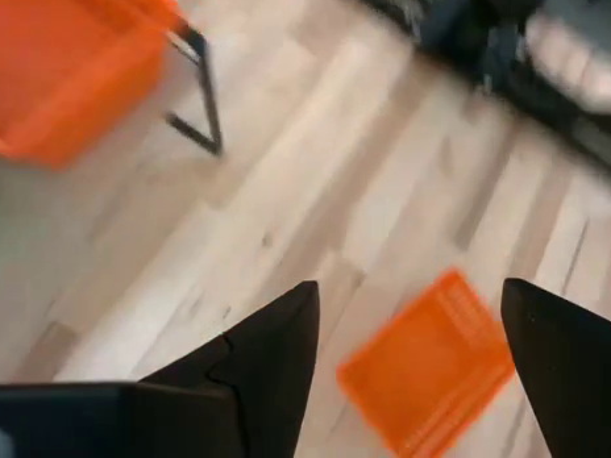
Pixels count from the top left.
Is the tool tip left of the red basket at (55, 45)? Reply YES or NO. NO.
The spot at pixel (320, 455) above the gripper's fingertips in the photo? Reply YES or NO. NO.
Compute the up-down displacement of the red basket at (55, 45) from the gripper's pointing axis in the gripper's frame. About 2.8 inches up.
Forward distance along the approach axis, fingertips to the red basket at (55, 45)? I'd say 7.2 inches.
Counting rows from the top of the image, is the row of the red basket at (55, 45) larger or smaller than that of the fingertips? The row number is smaller for the red basket at (55, 45).
